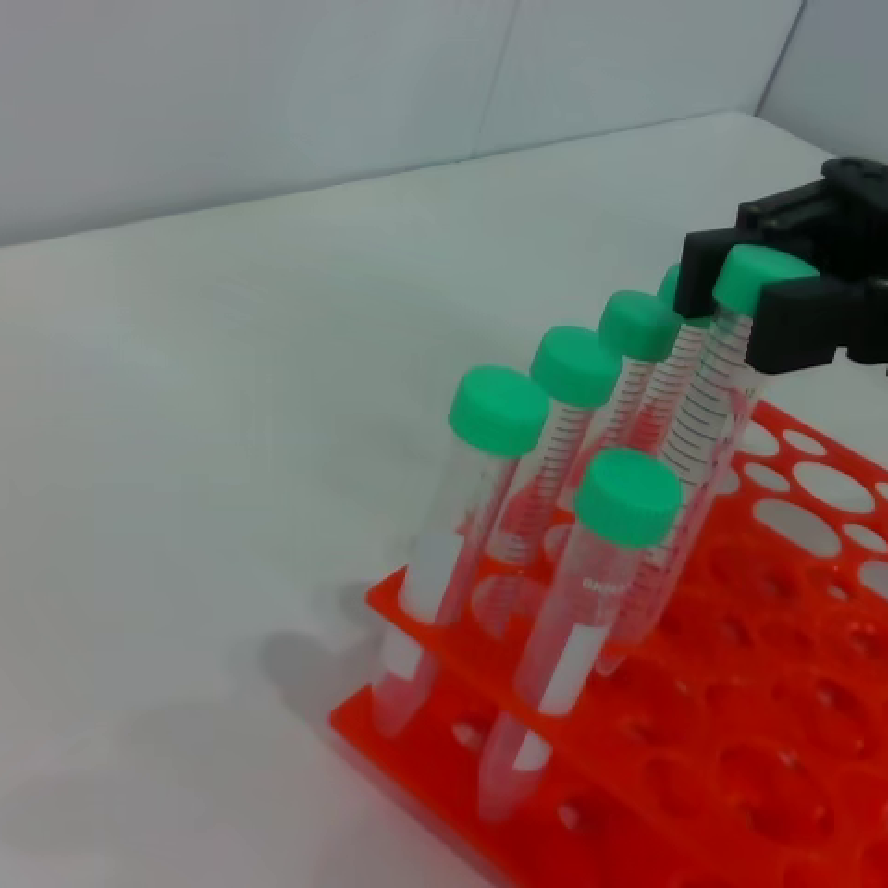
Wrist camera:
<question>How much is the width of the green cap at (628,498)? Reply in plain English.</question>
<answer>I'd say 1.9cm.</answer>
